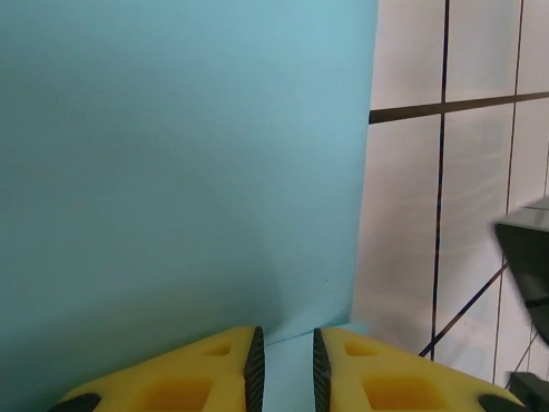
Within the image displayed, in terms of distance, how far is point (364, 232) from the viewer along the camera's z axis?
135 mm

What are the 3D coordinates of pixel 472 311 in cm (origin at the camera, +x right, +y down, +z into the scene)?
(10.3, 5.5, 22.8)

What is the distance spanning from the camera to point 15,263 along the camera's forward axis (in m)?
0.062

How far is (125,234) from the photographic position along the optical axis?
0.243ft

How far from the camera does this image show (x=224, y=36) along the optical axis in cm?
8.3

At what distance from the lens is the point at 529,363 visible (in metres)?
0.365

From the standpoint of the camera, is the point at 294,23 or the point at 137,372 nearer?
the point at 137,372

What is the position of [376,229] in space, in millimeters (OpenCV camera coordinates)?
(33, 8, 140)

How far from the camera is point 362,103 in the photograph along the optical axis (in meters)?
0.121

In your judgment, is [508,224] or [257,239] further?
[508,224]

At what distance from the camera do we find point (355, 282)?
13.5cm

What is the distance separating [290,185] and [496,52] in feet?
0.518

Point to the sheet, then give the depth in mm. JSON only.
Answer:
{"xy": [150, 138], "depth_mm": 75}

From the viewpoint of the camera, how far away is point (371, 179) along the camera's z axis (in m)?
0.134

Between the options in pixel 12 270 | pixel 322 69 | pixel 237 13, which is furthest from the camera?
pixel 322 69

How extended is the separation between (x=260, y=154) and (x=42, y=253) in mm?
46

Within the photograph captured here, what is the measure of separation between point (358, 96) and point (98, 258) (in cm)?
8.0

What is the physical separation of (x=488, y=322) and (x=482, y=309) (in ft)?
0.058
